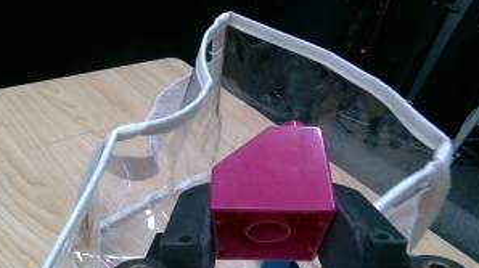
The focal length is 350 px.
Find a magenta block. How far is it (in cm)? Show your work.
Pixel: (272, 193)
Opposite edges: (211, 192), (333, 192)
Span in pixels = 333 − 211 = 122 px
Real span ≈ 2.8 cm
Distance = focal length × real span ÷ span in pixels = 350 × 2.8 ÷ 122 = 8.0 cm
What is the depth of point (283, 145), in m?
0.09
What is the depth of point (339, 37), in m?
1.80
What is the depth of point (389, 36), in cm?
185.2
